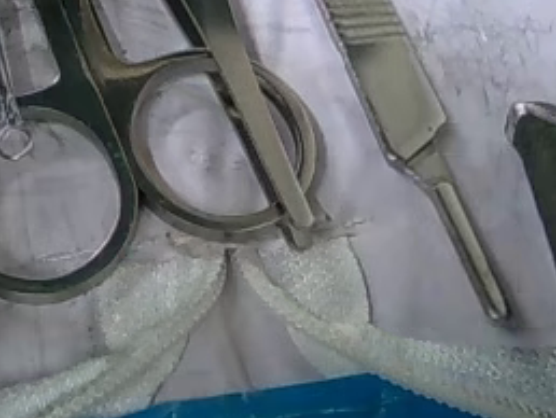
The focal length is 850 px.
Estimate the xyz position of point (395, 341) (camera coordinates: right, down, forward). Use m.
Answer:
(0.012, 0.014, 0.095)

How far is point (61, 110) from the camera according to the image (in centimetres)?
10.4

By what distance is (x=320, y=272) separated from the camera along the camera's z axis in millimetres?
99

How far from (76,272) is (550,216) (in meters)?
0.052

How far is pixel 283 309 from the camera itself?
95 millimetres

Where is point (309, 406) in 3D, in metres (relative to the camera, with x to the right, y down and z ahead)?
(0.003, 0.020, 0.091)

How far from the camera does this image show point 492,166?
0.111 m

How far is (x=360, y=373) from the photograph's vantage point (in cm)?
9.3

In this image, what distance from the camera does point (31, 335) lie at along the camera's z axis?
9.0 cm

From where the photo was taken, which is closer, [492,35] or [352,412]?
[352,412]

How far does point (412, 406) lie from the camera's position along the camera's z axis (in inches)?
3.66

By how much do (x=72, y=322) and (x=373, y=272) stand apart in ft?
0.113

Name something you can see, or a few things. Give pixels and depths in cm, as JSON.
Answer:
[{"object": "instruments", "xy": [74, 35], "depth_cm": 11.0}]

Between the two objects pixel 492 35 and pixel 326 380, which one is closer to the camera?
pixel 326 380

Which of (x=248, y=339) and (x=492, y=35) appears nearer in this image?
(x=248, y=339)

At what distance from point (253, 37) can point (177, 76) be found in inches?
0.53

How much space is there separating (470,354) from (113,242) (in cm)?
4.0

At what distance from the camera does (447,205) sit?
0.107 meters
